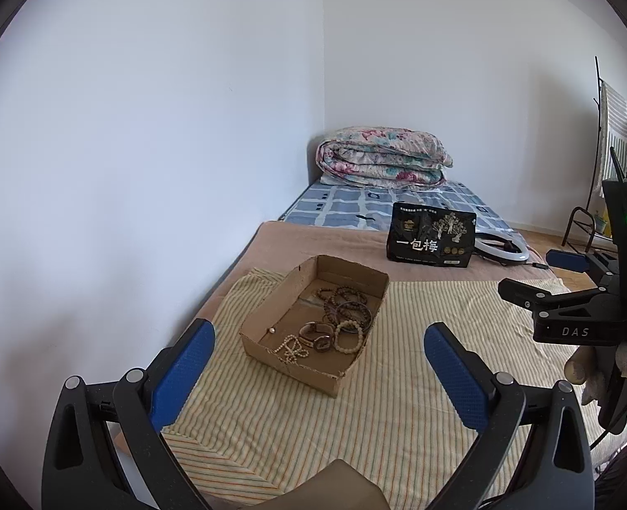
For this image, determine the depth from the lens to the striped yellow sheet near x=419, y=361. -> 0.367m
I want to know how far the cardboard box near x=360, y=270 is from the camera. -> 0.510m
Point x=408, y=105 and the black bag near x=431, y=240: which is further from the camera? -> point x=408, y=105
